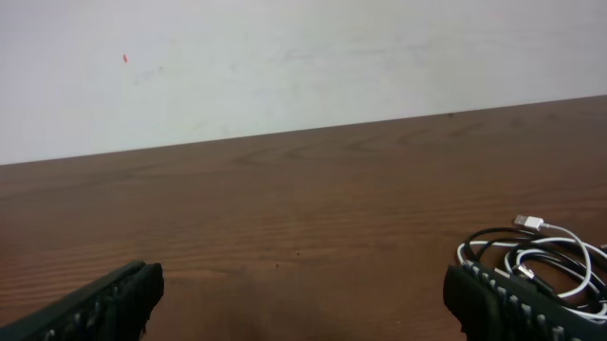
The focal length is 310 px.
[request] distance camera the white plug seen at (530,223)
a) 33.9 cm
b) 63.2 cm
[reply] a) 33.9 cm
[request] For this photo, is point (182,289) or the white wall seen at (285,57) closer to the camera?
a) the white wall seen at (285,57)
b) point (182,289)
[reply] b) point (182,289)
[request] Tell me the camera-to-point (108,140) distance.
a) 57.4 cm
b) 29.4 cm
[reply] a) 57.4 cm
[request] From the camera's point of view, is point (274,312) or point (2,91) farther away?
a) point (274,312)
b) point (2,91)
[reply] b) point (2,91)
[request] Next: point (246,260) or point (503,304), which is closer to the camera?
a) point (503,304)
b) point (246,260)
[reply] a) point (503,304)
